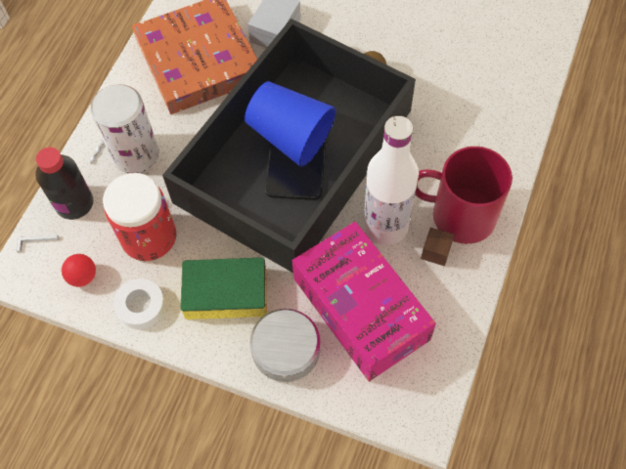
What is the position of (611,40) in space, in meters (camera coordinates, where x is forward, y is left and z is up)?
(2.419, -0.866, 0.563)

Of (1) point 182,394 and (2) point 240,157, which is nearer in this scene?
(2) point 240,157

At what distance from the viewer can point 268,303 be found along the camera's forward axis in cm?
106.0

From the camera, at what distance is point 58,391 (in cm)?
198.4

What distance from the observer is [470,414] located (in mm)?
1941

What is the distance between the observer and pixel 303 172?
3.714 ft

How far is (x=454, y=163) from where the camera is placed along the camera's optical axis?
1055 millimetres

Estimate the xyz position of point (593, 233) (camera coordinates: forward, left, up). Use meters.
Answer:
(2.144, -0.720, 0.004)

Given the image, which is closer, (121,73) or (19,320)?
(121,73)

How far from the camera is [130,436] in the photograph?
193.3cm

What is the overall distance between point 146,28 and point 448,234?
0.538 metres

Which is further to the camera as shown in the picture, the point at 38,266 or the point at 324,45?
the point at 324,45

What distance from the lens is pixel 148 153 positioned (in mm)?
1122

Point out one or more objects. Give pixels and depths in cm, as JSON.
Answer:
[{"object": "mug", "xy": [472, 185], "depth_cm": 111.4}]

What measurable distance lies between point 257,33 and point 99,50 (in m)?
1.355

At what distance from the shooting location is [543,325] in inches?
80.10

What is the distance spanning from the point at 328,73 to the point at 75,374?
1.137 meters

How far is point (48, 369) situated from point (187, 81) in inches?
43.03
